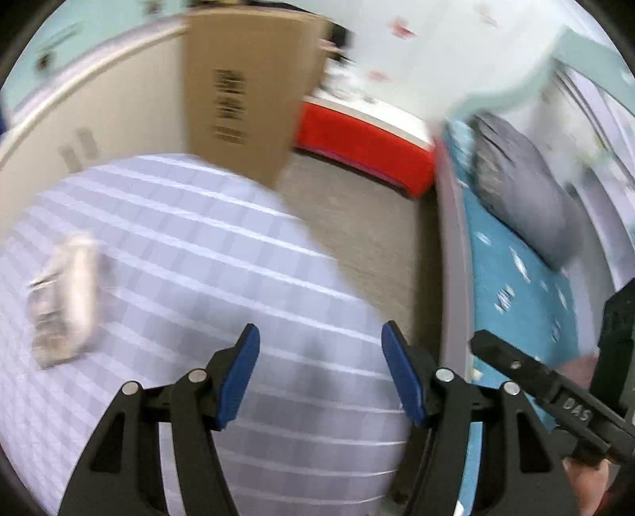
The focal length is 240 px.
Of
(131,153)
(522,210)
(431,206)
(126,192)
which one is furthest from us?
(431,206)

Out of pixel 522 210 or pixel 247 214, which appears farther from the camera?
pixel 522 210

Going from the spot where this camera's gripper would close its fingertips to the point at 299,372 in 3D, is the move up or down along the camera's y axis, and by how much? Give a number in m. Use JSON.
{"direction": "down", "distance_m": 0.056}

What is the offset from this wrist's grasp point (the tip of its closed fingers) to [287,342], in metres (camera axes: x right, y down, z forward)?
(-0.027, 0.031, 0.070)

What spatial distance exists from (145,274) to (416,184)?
1.392 metres

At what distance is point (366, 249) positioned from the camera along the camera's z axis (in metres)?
1.159

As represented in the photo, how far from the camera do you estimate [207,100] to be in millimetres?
707

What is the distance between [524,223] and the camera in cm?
81.7

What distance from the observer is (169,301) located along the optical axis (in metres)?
0.186

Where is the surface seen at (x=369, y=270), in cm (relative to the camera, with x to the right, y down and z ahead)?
(23.3, 2.1, 111.4)

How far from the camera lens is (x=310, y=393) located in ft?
0.609

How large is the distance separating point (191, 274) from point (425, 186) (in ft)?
4.505

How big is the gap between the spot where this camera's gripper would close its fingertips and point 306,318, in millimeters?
84

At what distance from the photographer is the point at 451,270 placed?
832mm

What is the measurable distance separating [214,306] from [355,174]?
135.2cm

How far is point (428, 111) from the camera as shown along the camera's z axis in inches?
45.73

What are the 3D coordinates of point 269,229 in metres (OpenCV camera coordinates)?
(-0.050, -0.037, 0.242)

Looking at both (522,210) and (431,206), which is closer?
(522,210)

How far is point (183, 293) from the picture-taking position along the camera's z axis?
0.634ft

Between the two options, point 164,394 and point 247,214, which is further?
point 247,214

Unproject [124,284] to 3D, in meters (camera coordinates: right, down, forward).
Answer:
(-0.187, 0.018, 0.178)

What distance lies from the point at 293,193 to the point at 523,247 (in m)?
1.217

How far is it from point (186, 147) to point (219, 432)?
119.3 cm

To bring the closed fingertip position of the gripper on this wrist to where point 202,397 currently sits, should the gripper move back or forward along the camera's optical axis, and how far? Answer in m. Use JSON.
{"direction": "back", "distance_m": 0.066}

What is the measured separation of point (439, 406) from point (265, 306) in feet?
0.558

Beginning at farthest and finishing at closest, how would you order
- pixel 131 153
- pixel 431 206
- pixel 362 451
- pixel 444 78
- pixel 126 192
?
pixel 431 206, pixel 444 78, pixel 131 153, pixel 126 192, pixel 362 451

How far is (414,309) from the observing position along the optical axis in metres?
1.086
